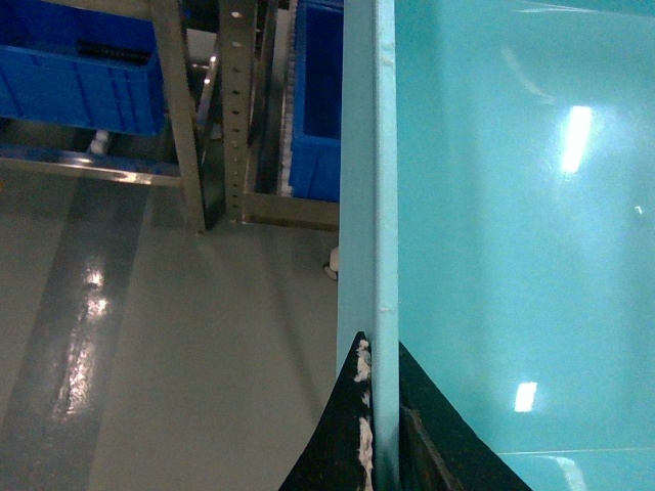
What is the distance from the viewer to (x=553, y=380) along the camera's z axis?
0.180 m

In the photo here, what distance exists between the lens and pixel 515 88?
0.639 feet

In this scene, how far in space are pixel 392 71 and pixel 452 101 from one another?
126mm

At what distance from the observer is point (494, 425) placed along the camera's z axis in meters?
0.174

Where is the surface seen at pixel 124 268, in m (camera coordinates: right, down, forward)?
(-0.515, 0.030, 1.003)

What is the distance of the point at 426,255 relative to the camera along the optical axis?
0.177 meters

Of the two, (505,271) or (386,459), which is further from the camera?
(505,271)

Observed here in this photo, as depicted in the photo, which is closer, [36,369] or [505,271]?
[505,271]

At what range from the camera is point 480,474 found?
0.061m

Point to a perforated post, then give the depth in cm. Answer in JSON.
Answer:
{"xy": [237, 102], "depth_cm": 81.2}

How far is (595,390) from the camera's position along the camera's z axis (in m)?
0.185

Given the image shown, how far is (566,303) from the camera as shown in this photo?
7.31 inches

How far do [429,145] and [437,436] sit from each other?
0.471ft

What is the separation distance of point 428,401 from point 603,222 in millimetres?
170

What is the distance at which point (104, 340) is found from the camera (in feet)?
2.997

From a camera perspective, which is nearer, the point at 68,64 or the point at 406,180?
the point at 406,180

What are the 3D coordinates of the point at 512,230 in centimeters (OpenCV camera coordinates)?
(7.9, -1.1, 18.6)

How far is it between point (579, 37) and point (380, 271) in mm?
214
